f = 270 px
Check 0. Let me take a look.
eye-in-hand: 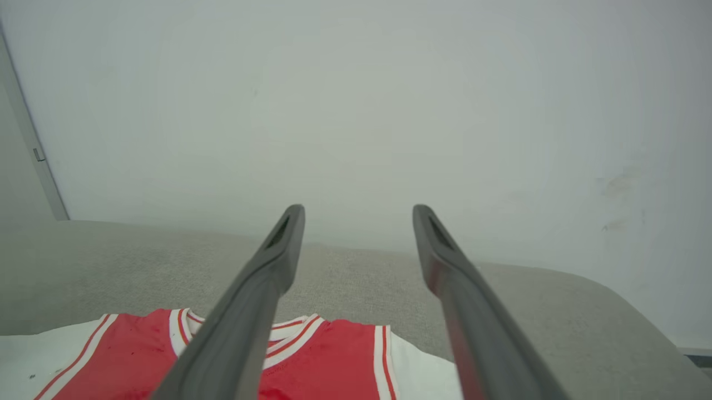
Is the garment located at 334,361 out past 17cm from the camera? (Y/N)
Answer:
Y
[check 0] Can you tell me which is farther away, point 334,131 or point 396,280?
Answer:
point 334,131
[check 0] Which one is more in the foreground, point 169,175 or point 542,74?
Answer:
point 542,74
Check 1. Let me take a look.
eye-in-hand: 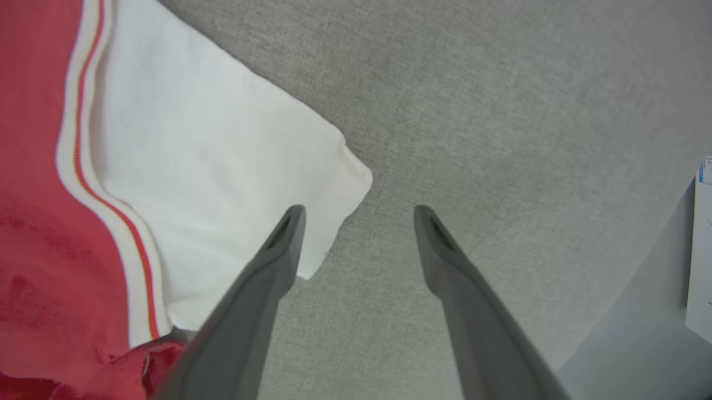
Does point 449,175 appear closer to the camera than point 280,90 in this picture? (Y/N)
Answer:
N
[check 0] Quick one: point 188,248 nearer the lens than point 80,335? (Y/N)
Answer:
N
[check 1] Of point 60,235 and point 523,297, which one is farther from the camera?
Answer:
point 523,297
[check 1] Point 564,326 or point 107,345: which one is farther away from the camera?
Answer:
point 564,326
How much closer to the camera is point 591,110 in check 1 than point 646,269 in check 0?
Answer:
38.4cm
